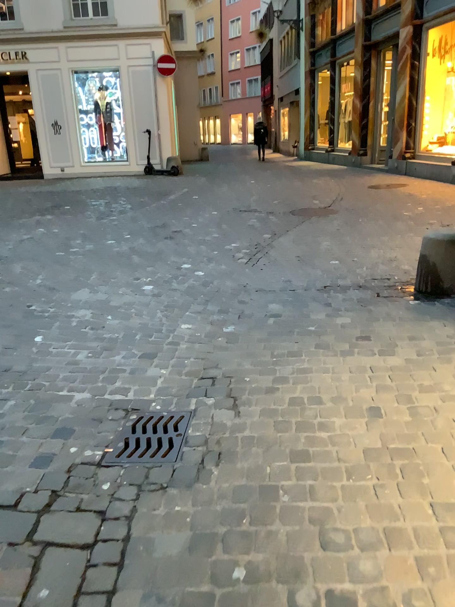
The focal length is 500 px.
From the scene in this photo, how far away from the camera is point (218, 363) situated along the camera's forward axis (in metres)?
2.84

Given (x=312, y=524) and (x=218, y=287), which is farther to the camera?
(x=218, y=287)

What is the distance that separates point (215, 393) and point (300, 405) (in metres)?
0.44

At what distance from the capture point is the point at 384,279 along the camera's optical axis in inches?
157

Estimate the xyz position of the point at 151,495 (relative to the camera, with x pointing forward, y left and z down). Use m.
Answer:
(1.84, 0.27, 0.73)

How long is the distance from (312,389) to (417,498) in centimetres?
83

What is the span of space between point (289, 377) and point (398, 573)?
124 centimetres

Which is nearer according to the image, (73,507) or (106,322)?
(73,507)

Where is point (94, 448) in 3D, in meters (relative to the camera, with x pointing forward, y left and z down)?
(2.14, 0.56, 0.65)

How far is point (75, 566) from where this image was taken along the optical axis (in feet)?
5.10

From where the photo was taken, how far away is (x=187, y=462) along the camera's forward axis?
2012mm

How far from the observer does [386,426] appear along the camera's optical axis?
2.10 meters

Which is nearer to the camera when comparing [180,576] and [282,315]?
[180,576]

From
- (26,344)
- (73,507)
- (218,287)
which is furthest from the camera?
(218,287)

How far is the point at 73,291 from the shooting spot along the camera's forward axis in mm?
4160

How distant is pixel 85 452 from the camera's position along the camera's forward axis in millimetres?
2107

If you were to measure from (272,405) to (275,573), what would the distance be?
935 millimetres

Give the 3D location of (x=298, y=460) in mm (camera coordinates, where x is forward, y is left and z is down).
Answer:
(1946, -279, 632)

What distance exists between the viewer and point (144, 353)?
9.84 ft

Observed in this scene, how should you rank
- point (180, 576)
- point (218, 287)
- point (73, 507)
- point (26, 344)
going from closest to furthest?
point (180, 576) < point (73, 507) < point (26, 344) < point (218, 287)

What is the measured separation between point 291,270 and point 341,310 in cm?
113

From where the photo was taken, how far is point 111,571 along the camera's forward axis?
1531 mm

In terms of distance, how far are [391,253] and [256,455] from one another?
326cm
